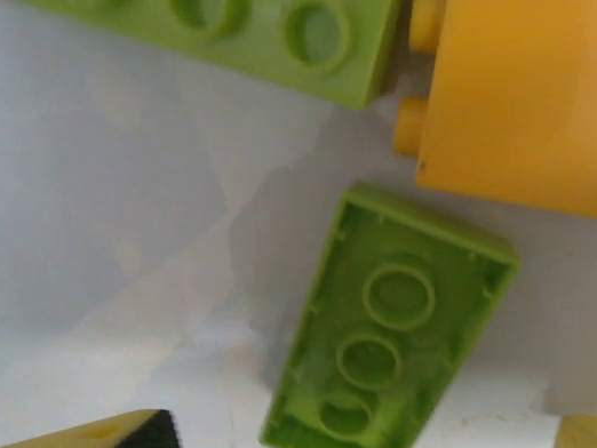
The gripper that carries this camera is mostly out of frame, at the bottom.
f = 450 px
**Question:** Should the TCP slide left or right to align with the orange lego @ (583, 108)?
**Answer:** Right

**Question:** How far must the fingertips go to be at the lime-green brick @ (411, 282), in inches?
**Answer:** 1.4 inches

